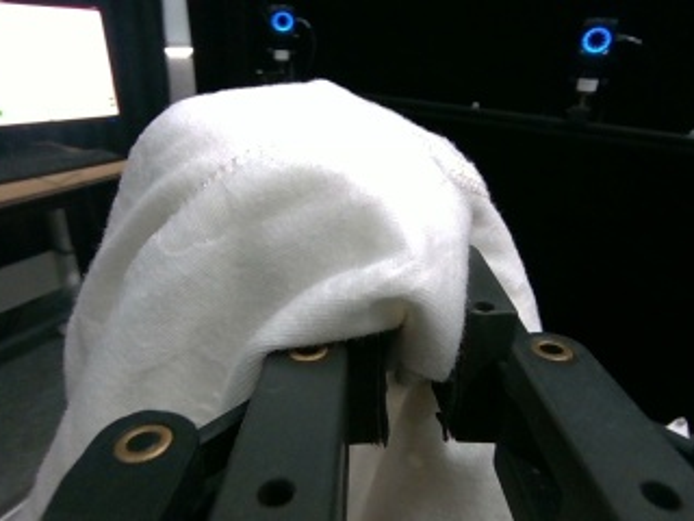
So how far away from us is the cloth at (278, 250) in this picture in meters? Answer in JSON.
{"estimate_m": 0.08}
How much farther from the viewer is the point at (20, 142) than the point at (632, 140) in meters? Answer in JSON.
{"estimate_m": 0.57}
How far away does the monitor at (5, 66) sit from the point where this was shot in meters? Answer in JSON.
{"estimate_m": 1.39}
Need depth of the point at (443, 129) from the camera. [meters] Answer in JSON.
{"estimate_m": 1.29}
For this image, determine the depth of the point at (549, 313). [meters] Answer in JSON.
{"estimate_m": 1.34}
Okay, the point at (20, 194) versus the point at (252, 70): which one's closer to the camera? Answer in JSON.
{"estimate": "point at (20, 194)"}
